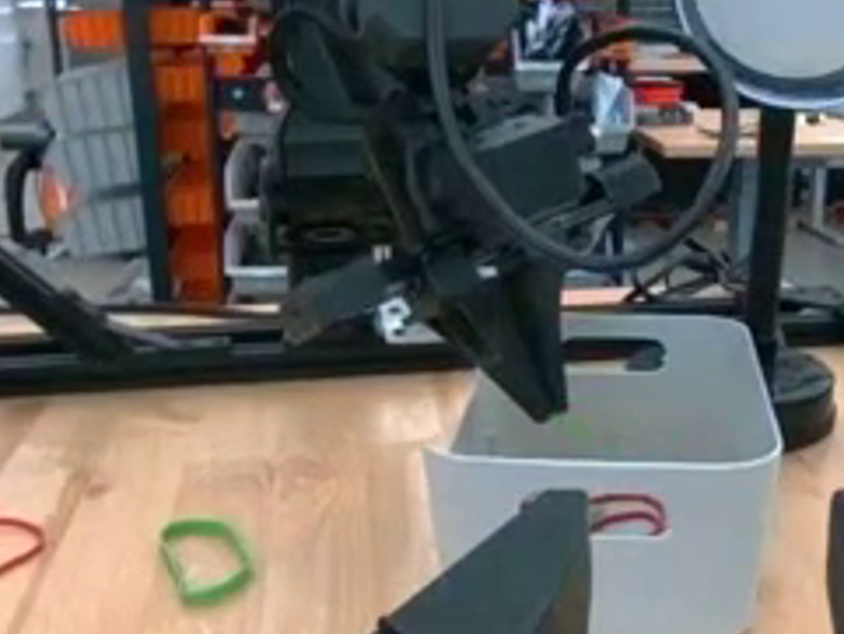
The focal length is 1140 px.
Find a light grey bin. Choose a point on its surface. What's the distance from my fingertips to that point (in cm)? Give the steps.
Where the fingertips would meet: at (704, 536), depth ≈ 10.9 cm
Light grey bin: at (663, 436), depth ≈ 60.3 cm
Ahead = object depth − fingertip depth = 60.3 − 10.9 = 49.4 cm
Right of the fingertips ≈ 2.6 cm
Down from the fingertips ≈ 3.1 cm
Straight-line distance = √(ahead² + right² + down²) = √(49.4² + 2.6² + 3.1²) = 49.6 cm
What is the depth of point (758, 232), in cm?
74.3
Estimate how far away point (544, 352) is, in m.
0.52
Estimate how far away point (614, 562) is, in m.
0.42
